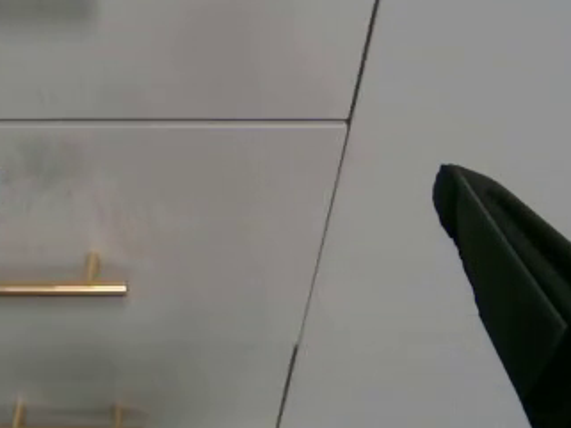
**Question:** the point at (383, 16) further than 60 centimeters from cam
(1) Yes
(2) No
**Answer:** 2

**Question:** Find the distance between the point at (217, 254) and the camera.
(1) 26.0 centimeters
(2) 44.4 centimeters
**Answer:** 2

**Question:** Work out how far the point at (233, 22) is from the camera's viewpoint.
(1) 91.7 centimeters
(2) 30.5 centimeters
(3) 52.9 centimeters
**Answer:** 2

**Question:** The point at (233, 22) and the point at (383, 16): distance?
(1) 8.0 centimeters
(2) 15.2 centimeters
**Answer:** 1

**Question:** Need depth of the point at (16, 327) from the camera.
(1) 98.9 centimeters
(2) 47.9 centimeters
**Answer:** 2

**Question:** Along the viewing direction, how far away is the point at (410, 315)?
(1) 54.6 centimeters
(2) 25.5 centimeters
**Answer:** 1

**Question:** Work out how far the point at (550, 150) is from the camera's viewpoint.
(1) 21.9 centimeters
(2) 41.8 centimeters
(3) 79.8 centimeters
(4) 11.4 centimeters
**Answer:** 2

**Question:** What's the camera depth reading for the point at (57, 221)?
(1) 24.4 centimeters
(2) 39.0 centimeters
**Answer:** 2

